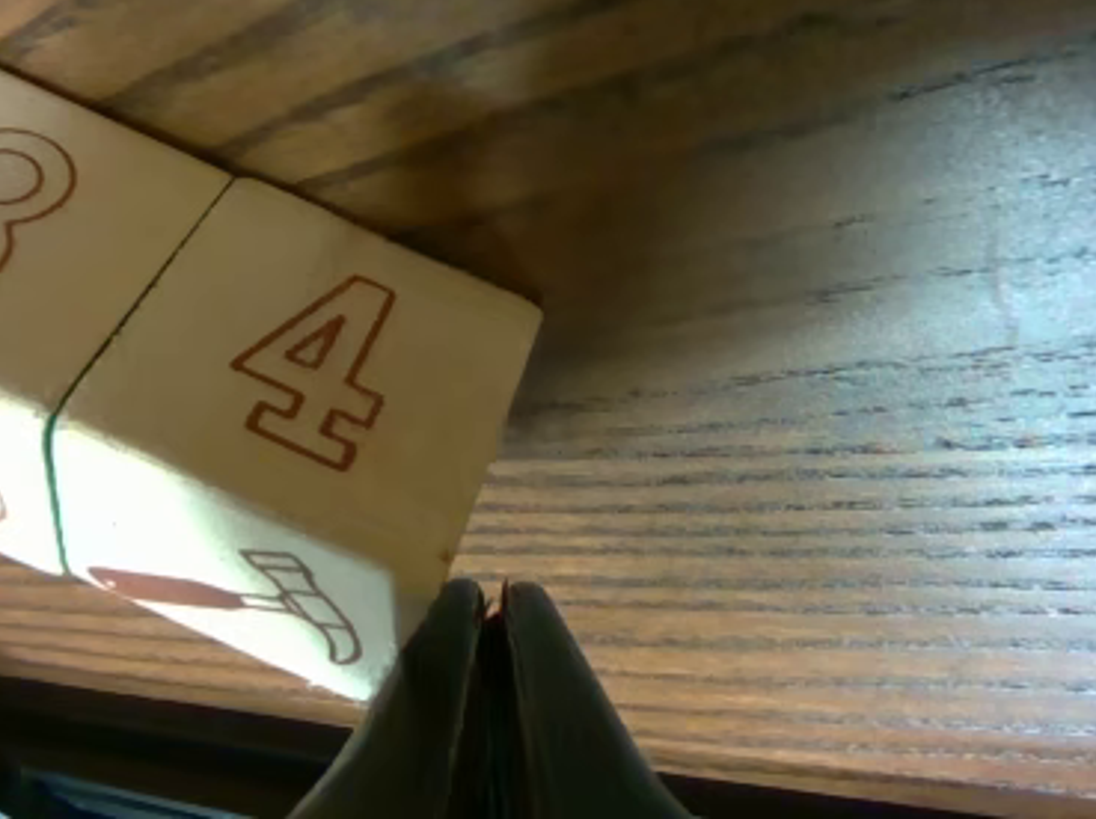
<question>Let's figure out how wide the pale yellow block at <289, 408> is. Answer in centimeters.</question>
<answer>About 3.1 cm across.</answer>
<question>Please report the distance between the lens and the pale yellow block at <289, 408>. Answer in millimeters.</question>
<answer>77 mm or so.</answer>
